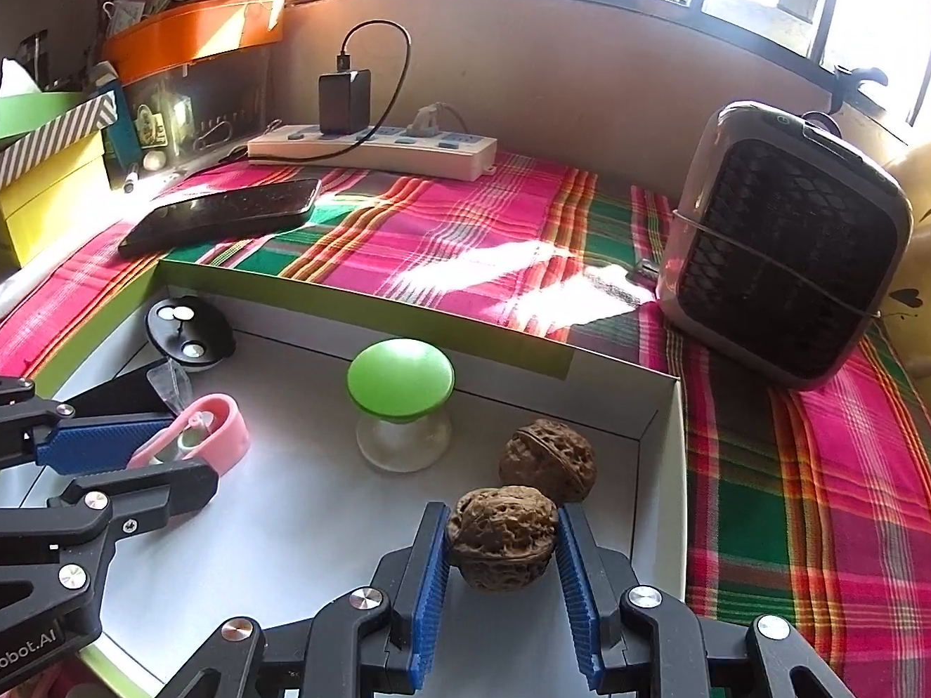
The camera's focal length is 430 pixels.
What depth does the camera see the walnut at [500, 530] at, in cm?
10.4 cm
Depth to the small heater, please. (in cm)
15.2 cm
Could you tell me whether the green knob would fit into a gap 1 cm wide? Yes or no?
no
